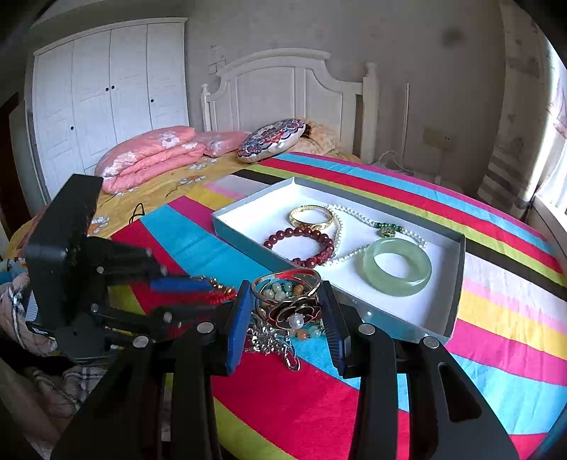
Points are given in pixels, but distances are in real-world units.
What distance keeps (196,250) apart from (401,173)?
3.198 feet

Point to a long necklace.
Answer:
[368,222]

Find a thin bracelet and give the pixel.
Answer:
(311, 217)

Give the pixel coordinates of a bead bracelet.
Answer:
(301, 245)

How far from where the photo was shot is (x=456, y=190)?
0.787 meters

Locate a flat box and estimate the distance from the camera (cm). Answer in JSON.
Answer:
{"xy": [457, 283], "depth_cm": 16.5}

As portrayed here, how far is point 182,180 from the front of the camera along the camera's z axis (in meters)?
0.966

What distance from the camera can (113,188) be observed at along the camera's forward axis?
88.7 cm

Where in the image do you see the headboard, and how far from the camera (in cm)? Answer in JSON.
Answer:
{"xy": [283, 88], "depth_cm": 118.9}

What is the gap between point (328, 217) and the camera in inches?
12.40

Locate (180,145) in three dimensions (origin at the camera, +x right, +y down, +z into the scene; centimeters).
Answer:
(-65.1, -54.8, 116.1)

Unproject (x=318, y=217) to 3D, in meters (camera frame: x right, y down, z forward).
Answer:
(0.047, -0.025, 0.316)

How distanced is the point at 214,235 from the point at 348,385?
0.247 m

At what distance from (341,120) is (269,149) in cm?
48.8

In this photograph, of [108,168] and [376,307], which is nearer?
[376,307]

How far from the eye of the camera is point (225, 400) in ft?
0.395

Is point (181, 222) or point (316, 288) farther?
point (181, 222)

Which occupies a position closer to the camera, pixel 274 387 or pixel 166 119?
pixel 274 387

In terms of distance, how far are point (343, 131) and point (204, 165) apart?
32.20 inches

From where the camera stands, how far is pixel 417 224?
26.1 centimetres

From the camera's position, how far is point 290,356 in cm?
15.0

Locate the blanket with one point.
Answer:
[496, 339]

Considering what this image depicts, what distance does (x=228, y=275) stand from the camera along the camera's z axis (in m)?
0.230
